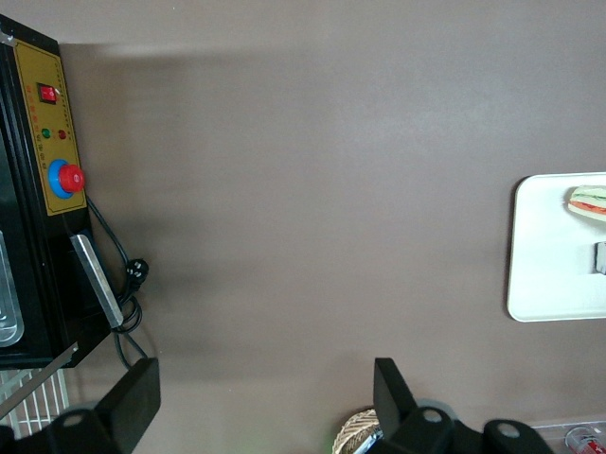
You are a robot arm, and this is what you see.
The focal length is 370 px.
Give me the range from the camera to the point at x=259, y=148. Answer in a sentence.
=> That's 57.3 centimeters.
Guess how far the point at x=465, y=299 is from the lens. Answer in a sentence.
=> The depth is 63.4 centimeters.
Tell me the distance from the viewpoint to the point at x=483, y=288. Tell me briefly.
=> Estimated at 63.0 centimeters.
What's the distance from my viewpoint to the point at x=476, y=106? Tell me briefly.
=> 56.5 centimeters or so.
Need depth of the point at x=328, y=240 from the camera. Answer in a sentence.
=> I'd say 60.7 centimeters.
Using depth, how far is the point at x=328, y=240 from the point at x=259, y=148? Tell me briefly.
=> Best guess: 18.5 centimeters.
Along the viewing direction, how far away is the point at x=343, y=105? Tell me briefly.
=> Estimated at 56.3 centimeters.
